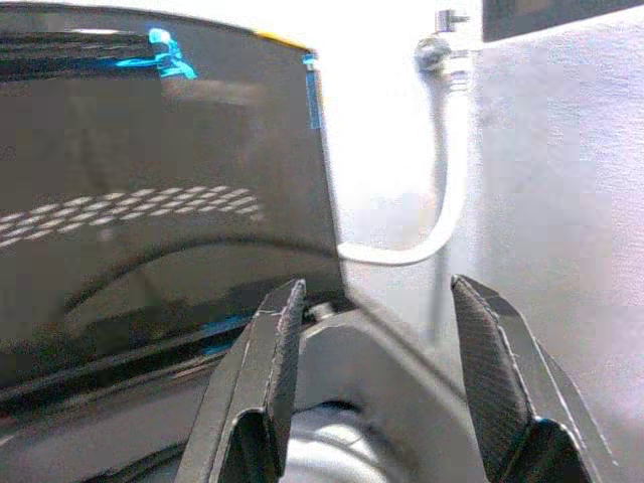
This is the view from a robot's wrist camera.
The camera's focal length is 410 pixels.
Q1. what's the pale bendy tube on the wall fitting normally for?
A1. It's normally used to carry water from a tap to an appliance.

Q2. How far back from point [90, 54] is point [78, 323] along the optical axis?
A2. about 0.044 meters

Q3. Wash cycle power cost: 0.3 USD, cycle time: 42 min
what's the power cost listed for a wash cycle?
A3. The listed power cost is 0.3 USD.

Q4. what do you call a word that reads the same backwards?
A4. A palindrome

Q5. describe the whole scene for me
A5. Two dark gripper fingers reach in from the bottom over what looks like a top-loading washing machine. Its dark, glossy lid is raised on the left, with light reflecting off it. Behind it, a white hose hangs from a metal fitting near a pale wall and a grey panel on the right.

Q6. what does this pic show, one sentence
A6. A gripper is positioned over what looks like a top-loading washing machine with its dark lid up and a white hose behind it.

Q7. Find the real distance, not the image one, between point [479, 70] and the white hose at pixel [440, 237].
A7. about 0.256 meters

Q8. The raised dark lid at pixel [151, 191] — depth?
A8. about 0.312 meters

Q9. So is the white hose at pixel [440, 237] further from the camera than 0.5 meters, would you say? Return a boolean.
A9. true

